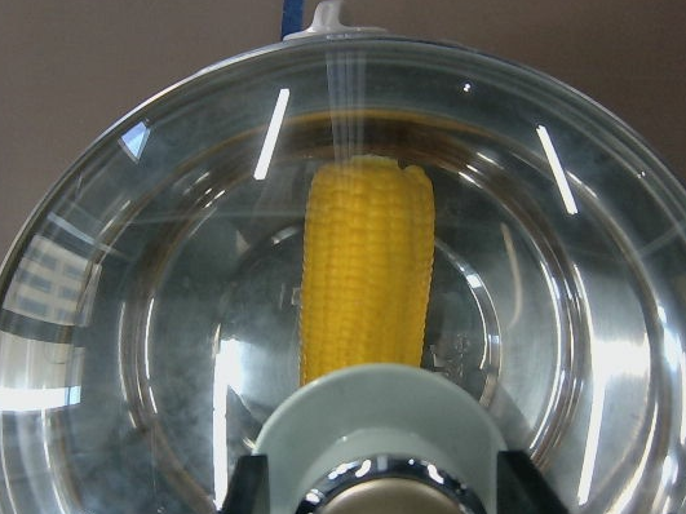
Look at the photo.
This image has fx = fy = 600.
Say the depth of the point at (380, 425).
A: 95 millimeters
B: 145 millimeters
B
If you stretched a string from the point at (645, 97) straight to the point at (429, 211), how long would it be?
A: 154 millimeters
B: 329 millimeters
A
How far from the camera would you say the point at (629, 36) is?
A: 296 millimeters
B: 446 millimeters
A
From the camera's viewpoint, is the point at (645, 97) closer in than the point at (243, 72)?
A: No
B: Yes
A
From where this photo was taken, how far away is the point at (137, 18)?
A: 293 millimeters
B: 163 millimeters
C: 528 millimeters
A
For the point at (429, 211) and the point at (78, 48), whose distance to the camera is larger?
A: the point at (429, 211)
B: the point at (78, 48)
B
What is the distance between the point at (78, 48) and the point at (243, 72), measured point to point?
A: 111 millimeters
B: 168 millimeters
B
